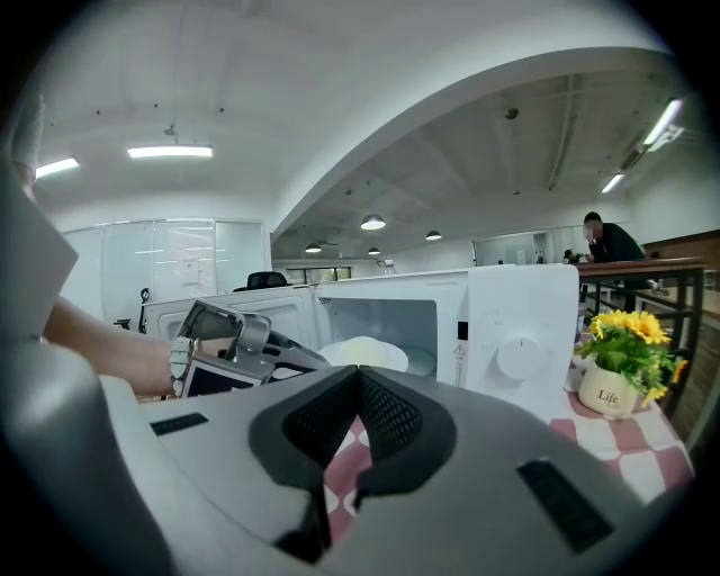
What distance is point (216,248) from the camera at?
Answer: 250 cm
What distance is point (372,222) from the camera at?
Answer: 317 cm
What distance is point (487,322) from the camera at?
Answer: 13 cm
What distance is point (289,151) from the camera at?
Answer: 228 cm
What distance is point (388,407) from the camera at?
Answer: 8 cm
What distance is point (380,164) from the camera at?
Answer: 273 cm
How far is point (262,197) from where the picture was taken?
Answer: 289 cm
